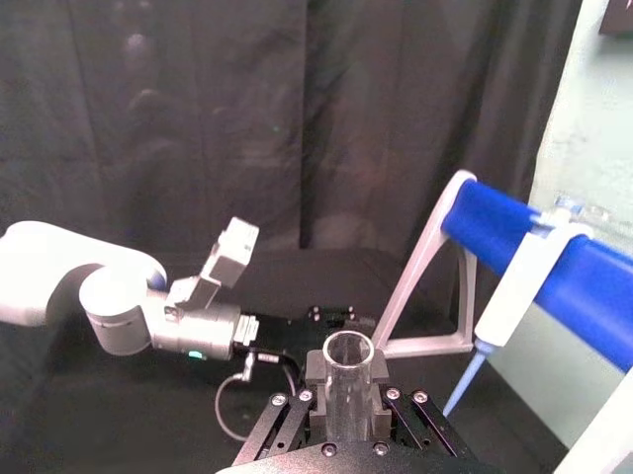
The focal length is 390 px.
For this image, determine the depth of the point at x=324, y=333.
417 millimeters
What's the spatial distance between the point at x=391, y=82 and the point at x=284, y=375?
562 millimeters
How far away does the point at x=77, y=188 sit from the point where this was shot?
722 millimeters
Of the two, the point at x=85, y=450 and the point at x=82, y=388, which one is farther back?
The point at x=82, y=388
